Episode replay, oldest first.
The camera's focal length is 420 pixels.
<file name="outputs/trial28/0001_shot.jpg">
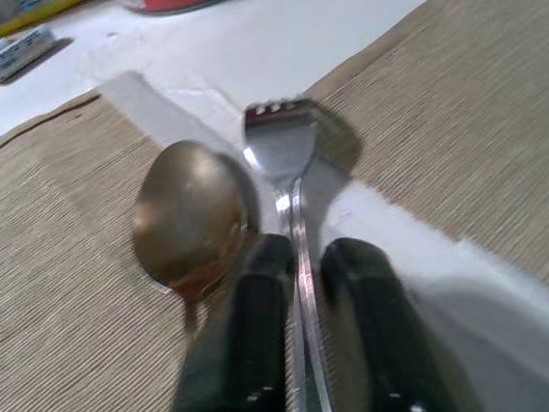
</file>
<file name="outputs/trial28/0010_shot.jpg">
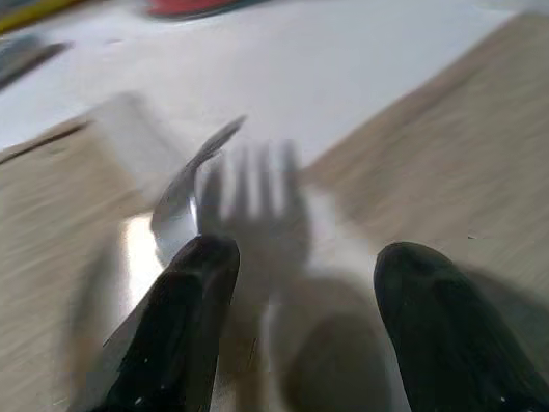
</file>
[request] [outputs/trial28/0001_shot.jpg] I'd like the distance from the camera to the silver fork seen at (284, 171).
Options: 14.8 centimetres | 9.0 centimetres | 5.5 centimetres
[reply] 14.8 centimetres
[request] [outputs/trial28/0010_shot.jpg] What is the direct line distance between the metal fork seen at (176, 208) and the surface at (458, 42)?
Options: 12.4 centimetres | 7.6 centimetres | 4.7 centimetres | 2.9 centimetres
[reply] 12.4 centimetres
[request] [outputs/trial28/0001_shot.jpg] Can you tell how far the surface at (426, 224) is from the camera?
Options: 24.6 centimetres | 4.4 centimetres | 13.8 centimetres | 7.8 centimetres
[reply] 13.8 centimetres
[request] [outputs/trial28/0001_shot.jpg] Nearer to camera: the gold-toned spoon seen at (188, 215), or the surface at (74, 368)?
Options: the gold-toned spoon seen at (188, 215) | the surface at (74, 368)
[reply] the surface at (74, 368)
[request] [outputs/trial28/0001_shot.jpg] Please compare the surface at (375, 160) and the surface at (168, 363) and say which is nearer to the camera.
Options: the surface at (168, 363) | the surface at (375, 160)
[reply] the surface at (168, 363)
